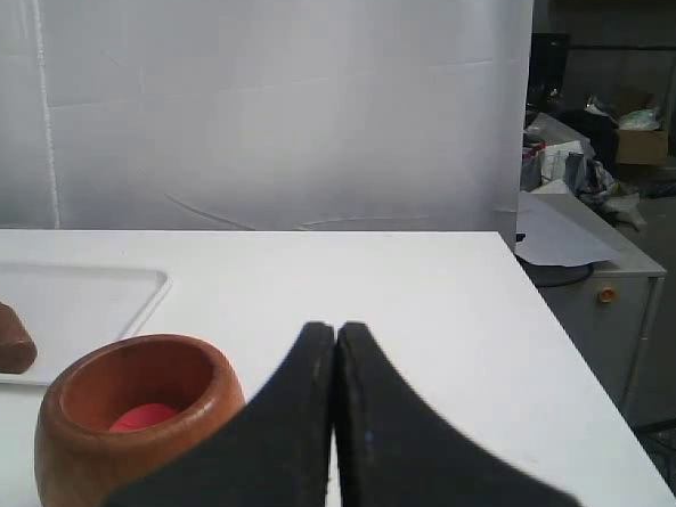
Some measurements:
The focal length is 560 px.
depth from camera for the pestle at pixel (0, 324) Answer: Approx. 486mm.
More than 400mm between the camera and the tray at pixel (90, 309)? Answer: Yes.
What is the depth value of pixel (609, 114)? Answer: Approx. 2687mm.
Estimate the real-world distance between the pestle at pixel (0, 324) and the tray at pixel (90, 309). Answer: Approx. 84mm.
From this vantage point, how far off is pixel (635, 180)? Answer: Approx. 2542mm.
